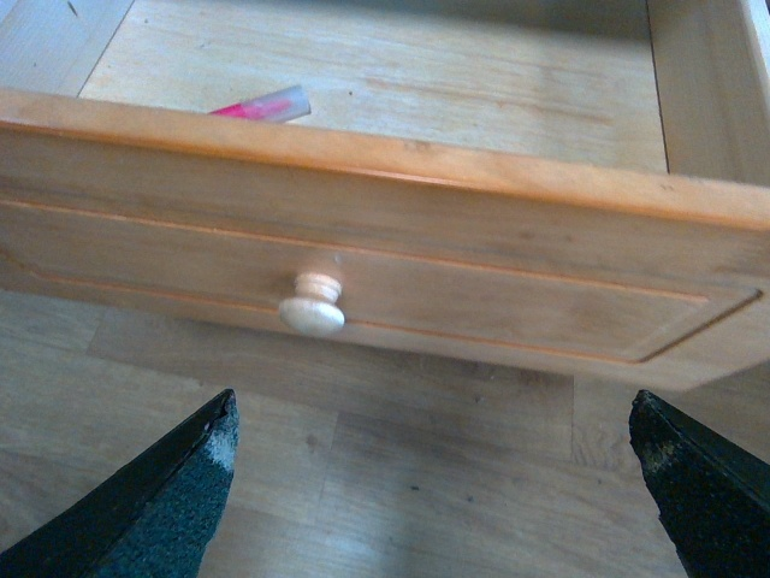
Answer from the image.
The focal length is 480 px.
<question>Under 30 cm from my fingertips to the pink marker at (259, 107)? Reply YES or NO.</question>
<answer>YES</answer>
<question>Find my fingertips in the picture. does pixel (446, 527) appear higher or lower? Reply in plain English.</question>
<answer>Pixel (446, 527) is lower in the picture.</answer>
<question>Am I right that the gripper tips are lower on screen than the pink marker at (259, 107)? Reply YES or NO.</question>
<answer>YES.</answer>
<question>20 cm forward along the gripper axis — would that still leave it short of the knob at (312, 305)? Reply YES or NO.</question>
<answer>NO</answer>
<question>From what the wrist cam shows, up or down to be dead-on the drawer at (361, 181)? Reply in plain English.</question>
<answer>Go up to aim at the drawer at (361, 181).</answer>
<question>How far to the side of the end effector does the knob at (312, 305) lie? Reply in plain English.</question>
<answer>For the knob at (312, 305): 3.4 cm to the left.</answer>
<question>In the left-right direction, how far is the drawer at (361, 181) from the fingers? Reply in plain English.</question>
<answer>1.4 cm to the left or so.</answer>
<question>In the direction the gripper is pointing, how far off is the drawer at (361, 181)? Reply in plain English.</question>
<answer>4.7 cm forward.</answer>
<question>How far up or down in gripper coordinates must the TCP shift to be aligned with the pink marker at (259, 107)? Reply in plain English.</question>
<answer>For the arm to point straight at the pink marker at (259, 107), its up/down shift in the tool frame is 2.9 cm up.</answer>
